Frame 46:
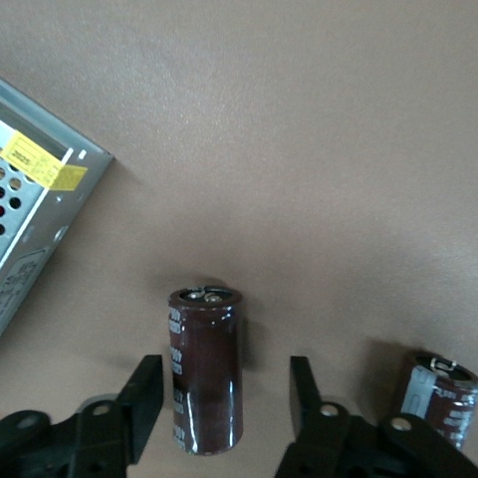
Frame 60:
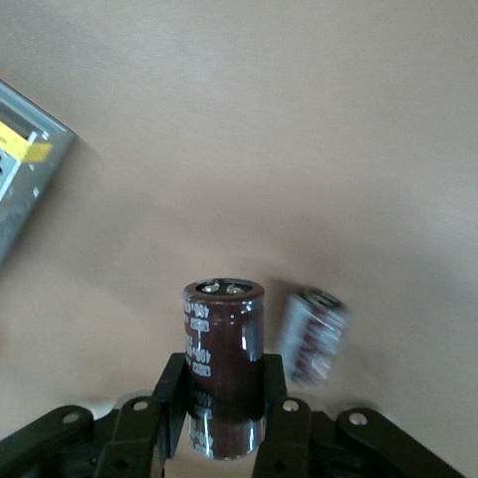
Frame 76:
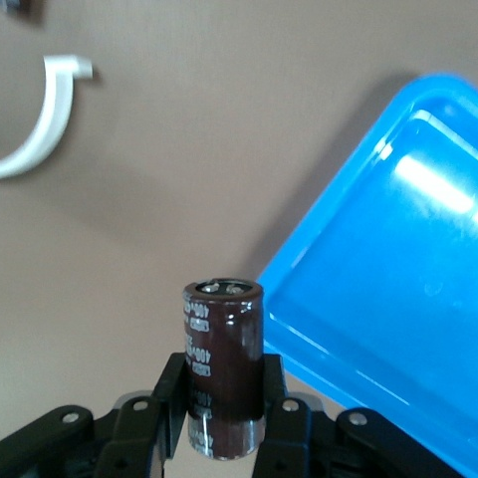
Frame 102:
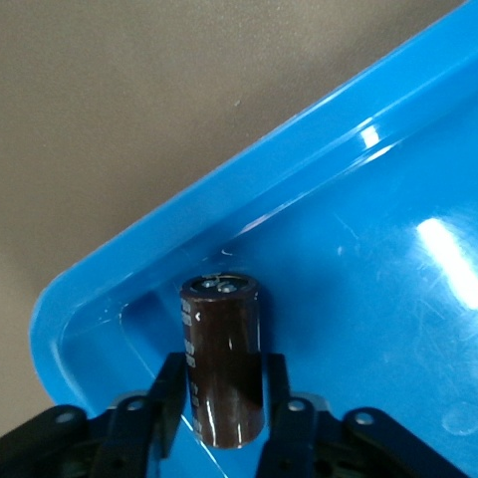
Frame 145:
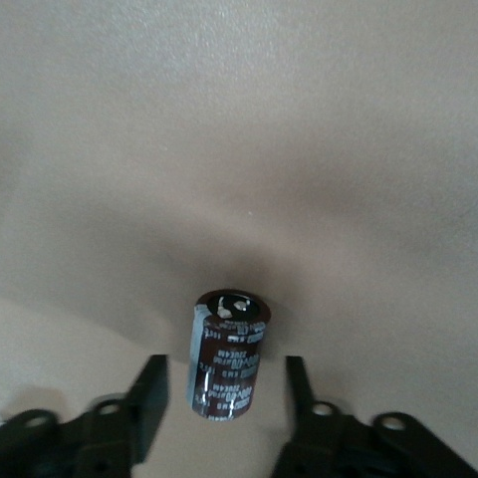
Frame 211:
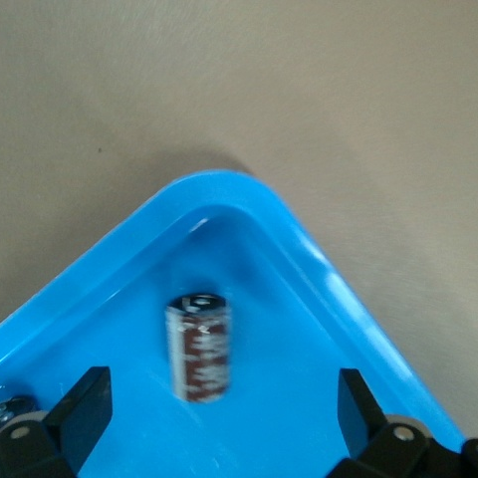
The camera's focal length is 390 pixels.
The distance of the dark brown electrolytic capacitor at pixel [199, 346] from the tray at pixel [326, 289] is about 65 millimeters.
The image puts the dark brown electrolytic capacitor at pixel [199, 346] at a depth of 181 millimeters.
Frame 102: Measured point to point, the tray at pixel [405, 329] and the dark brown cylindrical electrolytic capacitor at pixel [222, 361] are 74 millimeters apart.
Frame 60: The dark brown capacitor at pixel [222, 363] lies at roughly 134 millimeters from the camera.
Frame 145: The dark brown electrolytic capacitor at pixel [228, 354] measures 28 millimeters across.
